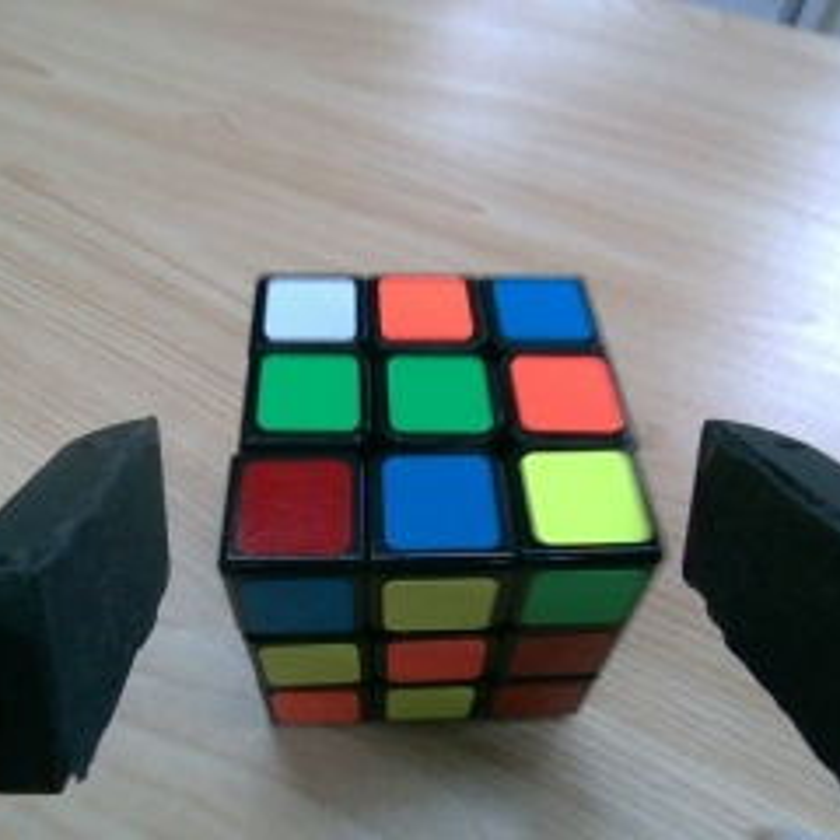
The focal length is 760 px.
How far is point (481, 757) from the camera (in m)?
0.133
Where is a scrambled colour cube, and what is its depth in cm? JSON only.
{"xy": [432, 460], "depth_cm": 9.0}
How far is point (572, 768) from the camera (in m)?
0.132
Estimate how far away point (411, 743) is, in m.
0.134
